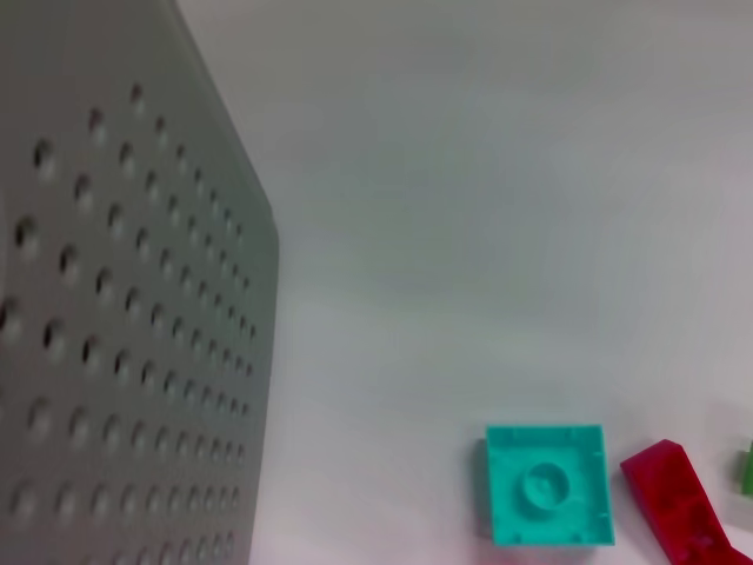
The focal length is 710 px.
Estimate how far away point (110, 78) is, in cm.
10.5
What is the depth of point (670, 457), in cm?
19.2
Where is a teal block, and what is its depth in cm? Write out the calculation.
Pixel: (550, 485)
Endpoints: (488, 486), (607, 486)
Size in the image = 607 - 488 = 119 px
Real size ~ 3.1 cm
Depth = focal length * real size / size in the image = 710 * 3.1 / 119 = 18.5 cm
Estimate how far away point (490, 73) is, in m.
0.238
